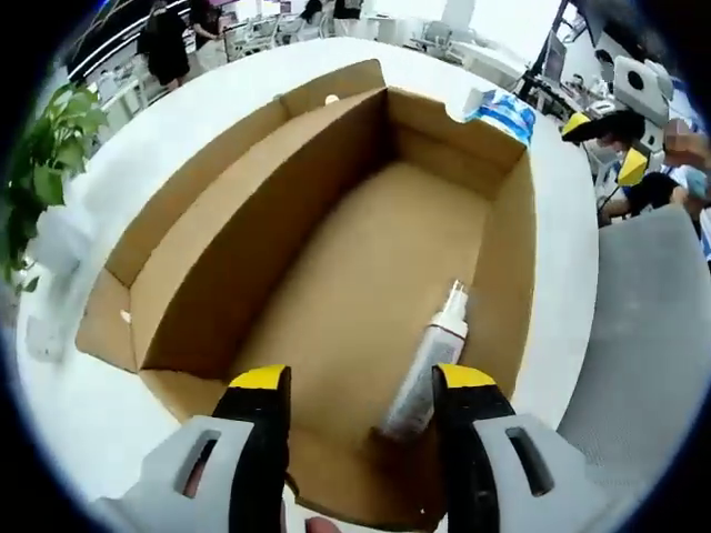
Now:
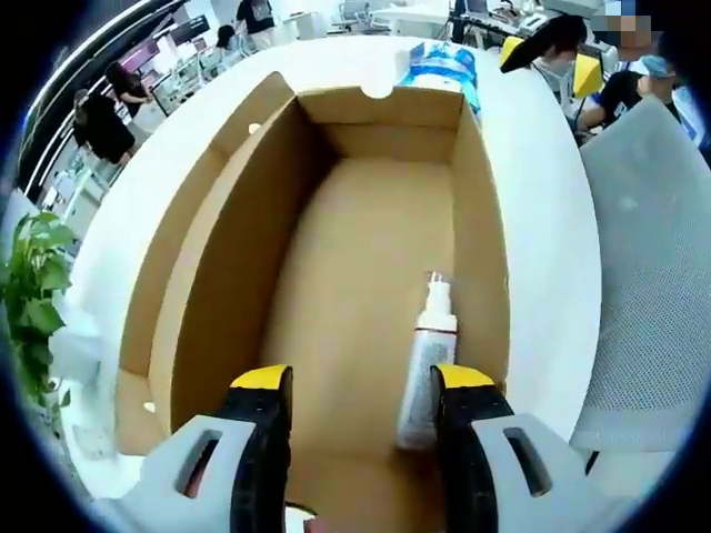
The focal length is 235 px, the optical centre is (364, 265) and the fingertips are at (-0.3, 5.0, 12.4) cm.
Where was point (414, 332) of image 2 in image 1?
[427, 328]
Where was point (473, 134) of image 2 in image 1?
[527, 185]
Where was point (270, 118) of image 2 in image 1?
[355, 97]
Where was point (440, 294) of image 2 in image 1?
[458, 302]
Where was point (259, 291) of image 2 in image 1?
[286, 250]
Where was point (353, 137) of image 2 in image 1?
[416, 145]
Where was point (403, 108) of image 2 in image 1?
[474, 138]
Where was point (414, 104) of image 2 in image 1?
[485, 140]
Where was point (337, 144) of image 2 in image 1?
[399, 146]
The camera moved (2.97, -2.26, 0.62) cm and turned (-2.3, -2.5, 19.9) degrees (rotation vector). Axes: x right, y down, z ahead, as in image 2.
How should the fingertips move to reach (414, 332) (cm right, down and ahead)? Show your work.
In image 1: (427, 328)
Lens distortion: small
Without the rotation = (427, 328) rotated by (2.3, 2.5, -19.9) degrees = (454, 292)
Disparity in x = 454 - 414 = 40 px
Pixels from centre = 454 - 364 = 90 px
Depth = (focal length · move right - pixels from centre · move ahead) / disparity = (235 · 2.97 - 90 · 0.62) / 40 = (697.95 - 55.8) / 40 = 642.15 / 40 = 16.1 cm
Right of the camera ≈ 3.6 cm
Down from the camera ≈ 4.8 cm
From the fingertips = (right, down, depth) - fingertips = (3.6, 4.8, 16.1) - (-0.3, 5.0, 12.4) = (3.9, -0.2, 3.7) cm
Is that point where the fingertips would close? no
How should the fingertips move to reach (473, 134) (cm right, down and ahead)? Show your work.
In image 1: (527, 185)
Lens distortion: too large to triangulate
Depth ≈ 13.9 cm
Right of the camera ≈ 8.0 cm
Down from the camera ≈ -9.5 cm
From the fingertips = (right, down, depth) - fingertips = (8.0, -9.5, 13.9) - (-0.3, 5.0, 12.4) = (8.3, -14.5, 1.5) cm
Is that point where the fingertips would close? no
